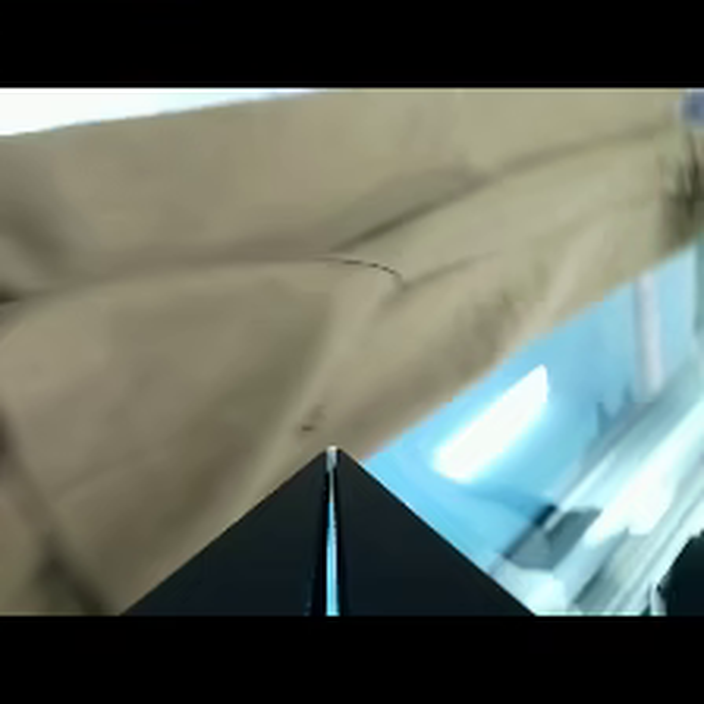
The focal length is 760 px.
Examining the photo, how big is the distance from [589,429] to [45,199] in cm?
48.4

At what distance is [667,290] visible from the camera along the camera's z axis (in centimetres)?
68.3

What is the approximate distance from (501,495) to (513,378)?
0.275ft

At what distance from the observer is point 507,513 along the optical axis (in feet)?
1.782

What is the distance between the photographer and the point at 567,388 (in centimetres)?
58.0

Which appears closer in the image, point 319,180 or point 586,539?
point 319,180

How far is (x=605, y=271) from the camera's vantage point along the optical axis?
1.884 ft

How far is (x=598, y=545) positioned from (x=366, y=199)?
1.361 feet

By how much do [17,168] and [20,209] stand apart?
1.4 centimetres

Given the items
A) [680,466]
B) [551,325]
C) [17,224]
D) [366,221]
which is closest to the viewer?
[17,224]

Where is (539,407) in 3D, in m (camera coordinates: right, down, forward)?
(0.155, 0.031, 0.555)

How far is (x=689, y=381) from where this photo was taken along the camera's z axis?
750mm

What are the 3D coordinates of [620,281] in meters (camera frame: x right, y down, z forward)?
(0.233, -0.066, 0.602)

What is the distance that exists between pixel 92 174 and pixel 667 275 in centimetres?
56.3

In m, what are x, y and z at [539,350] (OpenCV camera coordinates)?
(0.151, -0.010, 0.541)

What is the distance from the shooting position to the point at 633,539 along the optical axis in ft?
2.257

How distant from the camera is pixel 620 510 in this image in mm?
663

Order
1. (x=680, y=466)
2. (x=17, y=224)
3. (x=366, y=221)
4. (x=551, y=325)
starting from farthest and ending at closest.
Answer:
(x=680, y=466) → (x=551, y=325) → (x=366, y=221) → (x=17, y=224)

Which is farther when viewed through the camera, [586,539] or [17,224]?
[586,539]

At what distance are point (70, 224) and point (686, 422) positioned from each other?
2.178ft

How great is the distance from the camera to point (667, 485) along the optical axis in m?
0.730

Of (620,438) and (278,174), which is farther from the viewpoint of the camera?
(620,438)

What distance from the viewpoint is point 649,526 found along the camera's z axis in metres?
0.709
